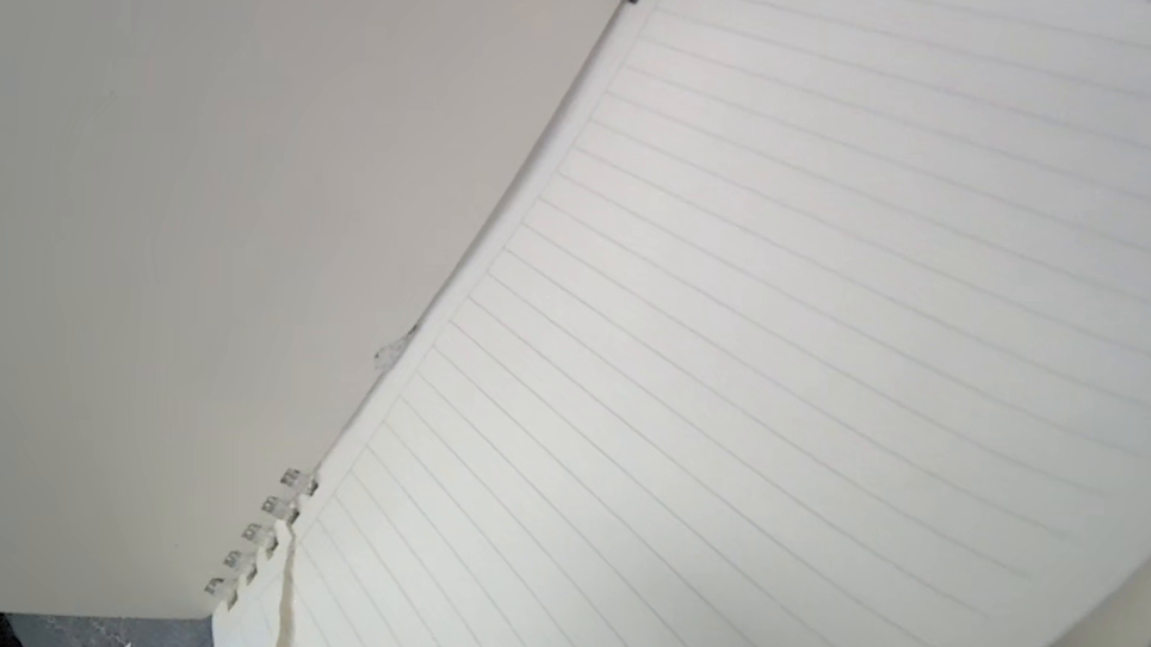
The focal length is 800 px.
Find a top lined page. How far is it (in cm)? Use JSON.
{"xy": [984, 190], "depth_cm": 15.6}
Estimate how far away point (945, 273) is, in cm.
15.5
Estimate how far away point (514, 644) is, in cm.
18.2
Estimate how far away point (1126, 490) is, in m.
0.128
